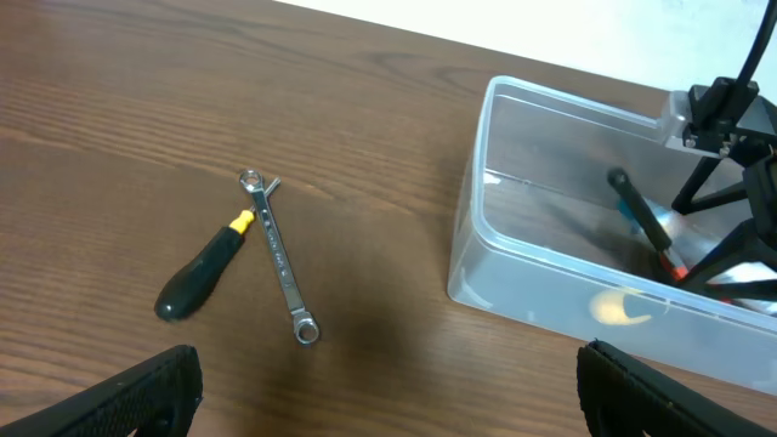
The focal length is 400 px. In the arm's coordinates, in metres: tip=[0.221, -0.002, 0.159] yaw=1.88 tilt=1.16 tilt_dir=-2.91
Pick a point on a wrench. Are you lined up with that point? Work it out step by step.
Wrench: at (306, 328)
Where the gripper would land if lowered straight down: below the picture
Error right in the picture ≈ -0.026 m
Error up in the picture ≈ 0.082 m
Picture right, in the arm's axes = (cos(yaw), sin(yaw)) = (cos(1.88), sin(1.88)) = (-0.304, 0.953)
Picture up, in the arm's axes = (-sin(yaw), cos(yaw)) = (-0.953, -0.304)
Move = error right · picture right + error up · picture up = -0.026 · (-0.304, 0.953) + 0.082 · (-0.953, -0.304) = (-0.070, -0.050) m
Goal = tip + move = (0.221, -0.002) + (-0.070, -0.050) = (0.151, -0.052) m
Distance to move = √((-0.070)² + (-0.050)²) = 0.086 m
Lined up (within 0.02 m)? 0.086 ≥ 0.02, so no
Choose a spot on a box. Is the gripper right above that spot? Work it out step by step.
Box: at (551, 255)
Where the gripper would land if lowered straight down: below the picture
Error right in the picture ≈ 0.111 m
Error up in the picture ≈ 0.097 m
Picture right, in the arm's axes = (cos(yaw), sin(yaw)) = (cos(1.88), sin(1.88)) = (-0.304, 0.953)
Picture up, in the arm's axes = (-sin(yaw), cos(yaw)) = (-0.953, -0.304)
Move = error right · picture right + error up · picture up = 0.111 · (-0.304, 0.953) + 0.097 · (-0.953, -0.304) = (-0.126, 0.076) m
Goal = tip + move = (0.221, -0.002) + (-0.126, 0.076) = (0.095, 0.074) m
Distance to move = √((-0.126)² + 0.076²) = 0.147 m
Lined up (within 0.02 m)? 0.147 ≥ 0.02, so no
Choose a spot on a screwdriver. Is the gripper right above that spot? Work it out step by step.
Screwdriver: at (187, 290)
Where the gripper would land if lowered straight down: below the picture
Error right in the picture ≈ -0.106 m
Error up in the picture ≈ 0.094 m
Picture right, in the arm's axes = (cos(yaw), sin(yaw)) = (cos(1.88), sin(1.88)) = (-0.304, 0.953)
Picture up, in the arm's axes = (-sin(yaw), cos(yaw)) = (-0.953, -0.304)
Move = error right · picture right + error up · picture up = -0.106 · (-0.304, 0.953) + 0.094 · (-0.953, -0.304) = (-0.057, -0.130) m
Goal = tip + move = (0.221, -0.002) + (-0.057, -0.130) = (0.164, -0.132) m
Distance to move = √((-0.057)² + (-0.130)²) = 0.142 m
Lined up (within 0.02 m)? 0.142 ≥ 0.02, so no
